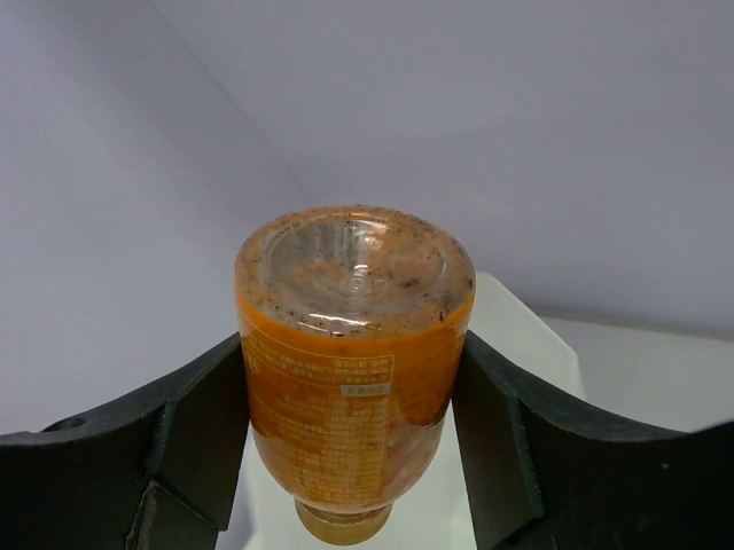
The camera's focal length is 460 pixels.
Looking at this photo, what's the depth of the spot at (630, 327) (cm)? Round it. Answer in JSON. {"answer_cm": 53}
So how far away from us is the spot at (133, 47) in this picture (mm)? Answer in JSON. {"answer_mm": 480}
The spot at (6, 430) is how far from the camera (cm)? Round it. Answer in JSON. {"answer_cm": 44}
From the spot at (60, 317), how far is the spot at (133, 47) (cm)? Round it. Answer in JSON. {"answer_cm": 30}
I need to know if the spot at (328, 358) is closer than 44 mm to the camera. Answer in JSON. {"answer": false}
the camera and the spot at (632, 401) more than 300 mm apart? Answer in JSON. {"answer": true}
